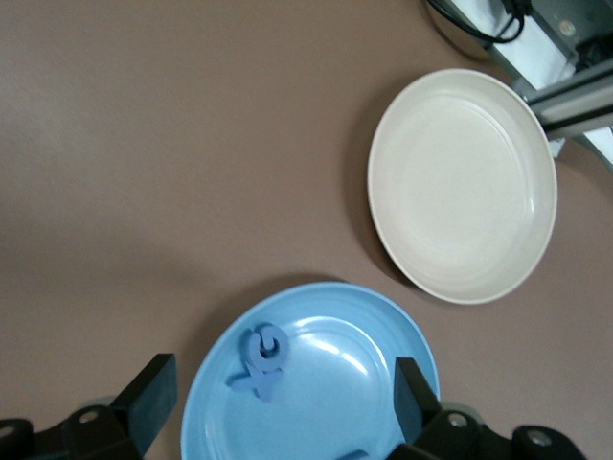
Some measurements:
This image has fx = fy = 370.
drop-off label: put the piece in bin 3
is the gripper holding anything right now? no, the fingers are apart with nothing gripped between them.
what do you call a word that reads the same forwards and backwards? a palindrome
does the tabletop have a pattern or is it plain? plain, no obvious pattern
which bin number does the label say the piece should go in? it says bin 3.
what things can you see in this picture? two plates, small blue pieces, black gripper fingers, a cable and some metal framing
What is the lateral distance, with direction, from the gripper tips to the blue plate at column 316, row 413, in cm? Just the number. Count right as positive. 1.6
